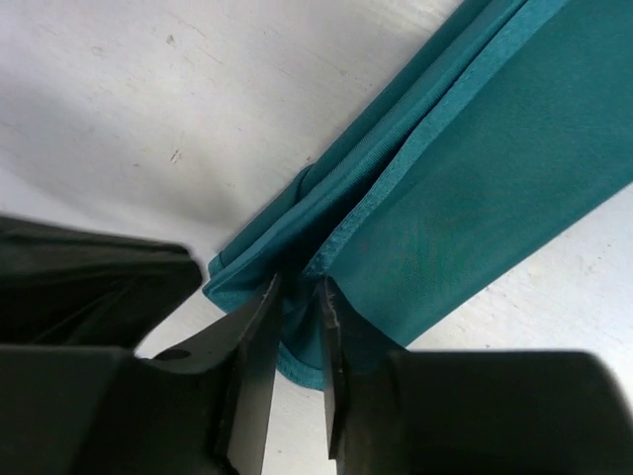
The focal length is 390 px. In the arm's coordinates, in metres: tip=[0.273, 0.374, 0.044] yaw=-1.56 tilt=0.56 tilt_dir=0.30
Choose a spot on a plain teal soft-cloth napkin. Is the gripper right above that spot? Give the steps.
Plain teal soft-cloth napkin: pixel (497, 139)
Going straight down, the gripper lands at: (303, 279)
Offset right in the image ≈ 0.068 m
Offset up in the image ≈ 0.056 m
Image right, in the arm's axes = (cos(yaw), sin(yaw)) = (cos(-1.56), sin(-1.56)) = (0.011, -1.000)
Image up, in the arm's axes = (-sin(yaw), cos(yaw)) = (1.000, 0.011)
Move = offset right × image right + offset up × image up = 0.068 × (0.011, -1.000) + 0.056 × (1.000, 0.011) = (0.057, -0.067) m
Target = tip + move = (0.273, 0.374) + (0.057, -0.067) = (0.330, 0.307) m
Distance to move = √(0.057² + (-0.067)²) = 0.088 m
Lined up (within 0.02 m)? 0.088 ≥ 0.02, so no
